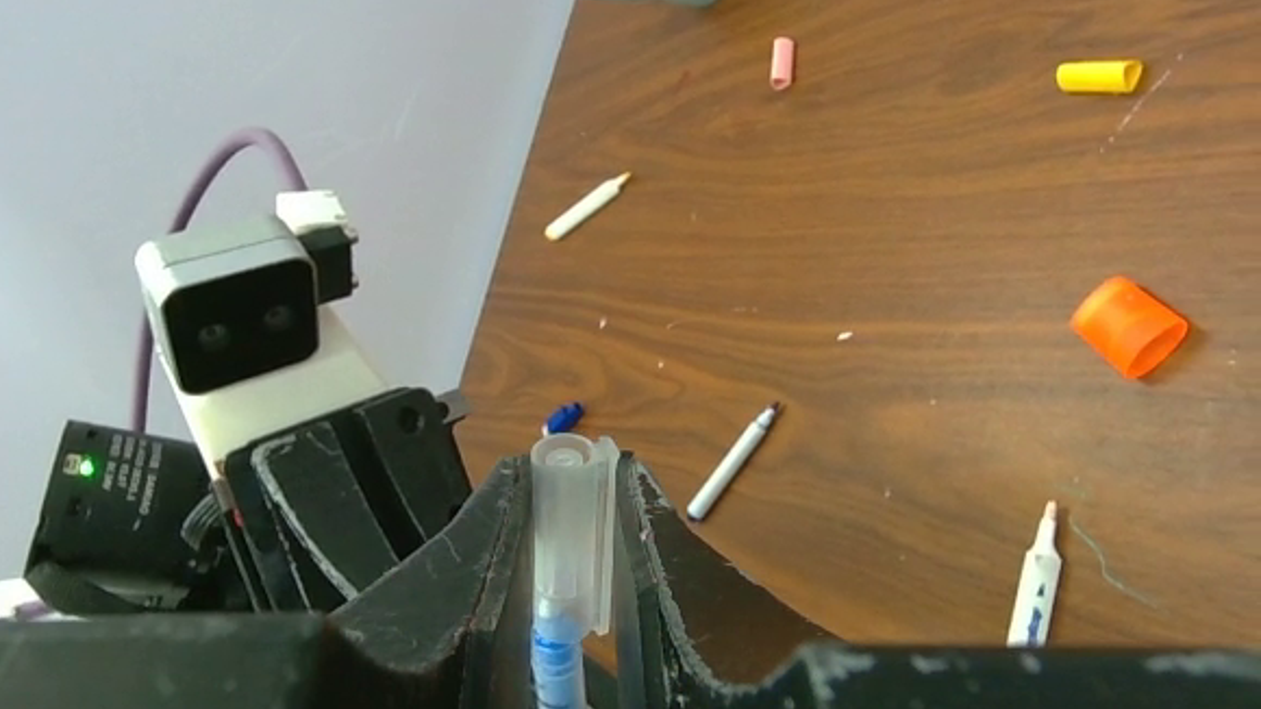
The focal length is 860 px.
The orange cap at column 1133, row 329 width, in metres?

0.033 metres

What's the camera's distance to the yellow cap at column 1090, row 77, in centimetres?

35.4 centimetres

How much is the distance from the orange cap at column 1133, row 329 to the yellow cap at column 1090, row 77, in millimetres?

118 millimetres

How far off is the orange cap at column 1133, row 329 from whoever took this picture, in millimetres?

307 millimetres

